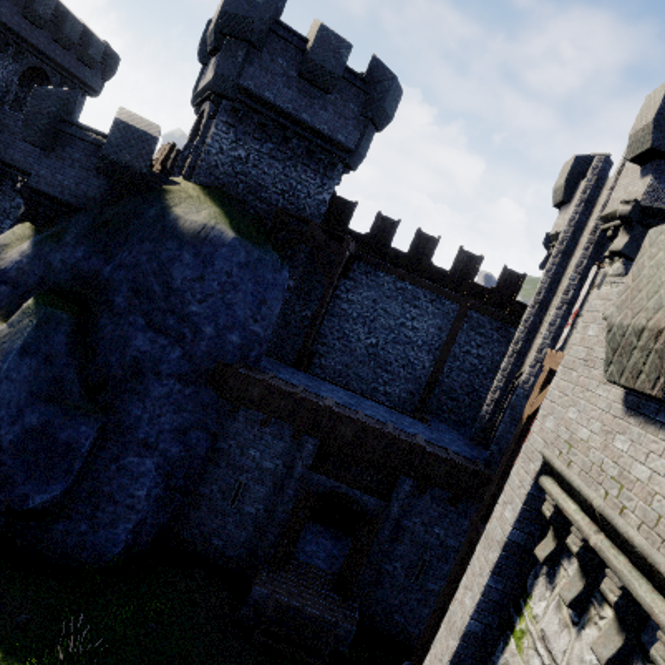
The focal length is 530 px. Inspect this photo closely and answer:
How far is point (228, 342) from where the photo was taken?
645 inches

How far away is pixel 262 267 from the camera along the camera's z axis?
17.3m

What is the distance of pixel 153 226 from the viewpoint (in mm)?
17023

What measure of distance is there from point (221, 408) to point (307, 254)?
7880 millimetres

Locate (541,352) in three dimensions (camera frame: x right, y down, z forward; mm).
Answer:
(6456, 616, 15859)

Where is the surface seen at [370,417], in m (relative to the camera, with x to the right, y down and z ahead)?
(1.23, 2.65, 16.50)

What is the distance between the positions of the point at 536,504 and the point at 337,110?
16.6 meters

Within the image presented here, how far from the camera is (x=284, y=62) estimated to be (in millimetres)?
18730

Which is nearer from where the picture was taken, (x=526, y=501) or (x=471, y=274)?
(x=526, y=501)

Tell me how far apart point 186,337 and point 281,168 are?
7882mm

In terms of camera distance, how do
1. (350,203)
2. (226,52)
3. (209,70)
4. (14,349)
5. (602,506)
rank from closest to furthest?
(602,506)
(14,349)
(226,52)
(209,70)
(350,203)

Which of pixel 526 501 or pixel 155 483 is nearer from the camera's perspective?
pixel 526 501

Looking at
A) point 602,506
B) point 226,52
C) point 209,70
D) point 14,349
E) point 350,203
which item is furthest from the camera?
point 350,203

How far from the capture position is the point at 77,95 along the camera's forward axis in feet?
61.0

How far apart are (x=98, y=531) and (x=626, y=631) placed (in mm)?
13316

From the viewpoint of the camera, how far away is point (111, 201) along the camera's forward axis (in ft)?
58.2

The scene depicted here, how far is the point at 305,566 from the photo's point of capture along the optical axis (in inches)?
648

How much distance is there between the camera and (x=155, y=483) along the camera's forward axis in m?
15.3

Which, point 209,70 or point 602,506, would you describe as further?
point 209,70

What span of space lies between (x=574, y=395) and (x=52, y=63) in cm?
3631

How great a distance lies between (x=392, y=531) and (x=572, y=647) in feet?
33.8

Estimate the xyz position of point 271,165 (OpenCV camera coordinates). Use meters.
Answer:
(-2.20, -6.17, 19.92)

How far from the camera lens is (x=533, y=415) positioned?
1168 centimetres
